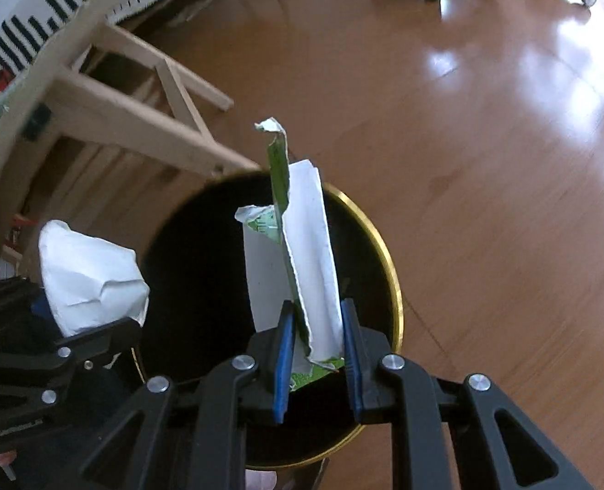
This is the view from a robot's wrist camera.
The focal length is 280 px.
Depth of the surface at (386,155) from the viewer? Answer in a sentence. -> It's roughly 52.2 centimeters from the lens.
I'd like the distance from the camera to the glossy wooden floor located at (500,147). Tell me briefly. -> Maybe 45.3 centimeters.
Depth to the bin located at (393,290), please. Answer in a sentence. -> It's 18.4 centimeters away.
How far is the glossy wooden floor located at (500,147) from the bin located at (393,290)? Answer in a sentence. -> I'd say 49.8 centimeters.
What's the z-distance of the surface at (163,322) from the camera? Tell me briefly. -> 25.4 centimeters.
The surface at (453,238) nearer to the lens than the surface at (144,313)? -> no
